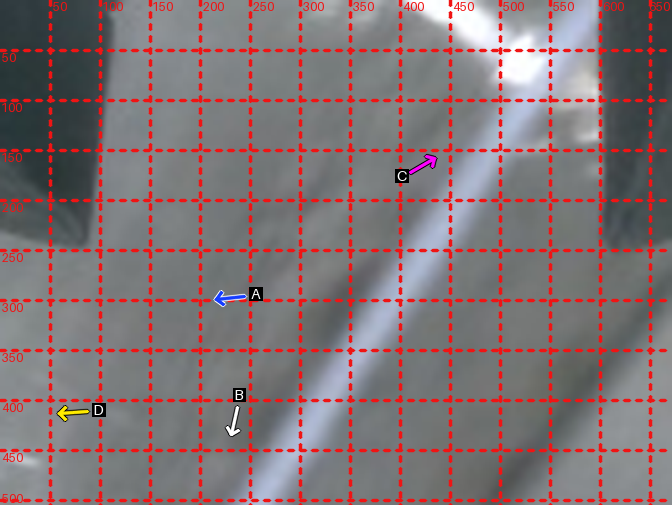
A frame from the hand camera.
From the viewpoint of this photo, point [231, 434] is nineteen centimetres away.
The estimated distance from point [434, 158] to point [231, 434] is six centimetres.
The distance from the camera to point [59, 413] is twenty-six centimetres.
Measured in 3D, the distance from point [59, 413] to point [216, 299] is five centimetres.
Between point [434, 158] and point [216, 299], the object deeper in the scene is point [216, 299].
